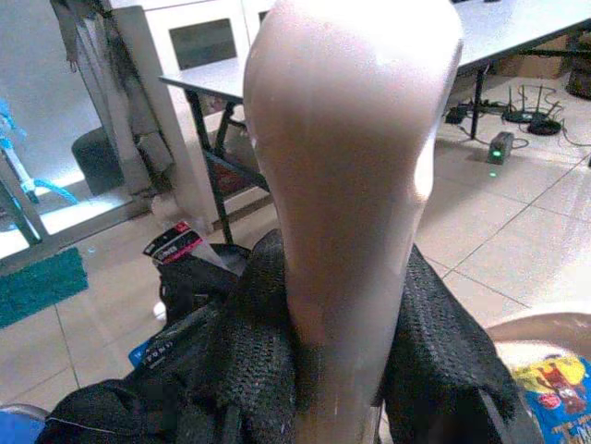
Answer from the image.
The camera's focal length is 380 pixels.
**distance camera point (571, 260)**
43.9 in

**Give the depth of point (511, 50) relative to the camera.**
29.8 in

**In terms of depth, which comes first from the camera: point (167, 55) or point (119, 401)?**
Point (119, 401)

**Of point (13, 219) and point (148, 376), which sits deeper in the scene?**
Point (13, 219)

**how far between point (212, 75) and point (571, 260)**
44.7 in

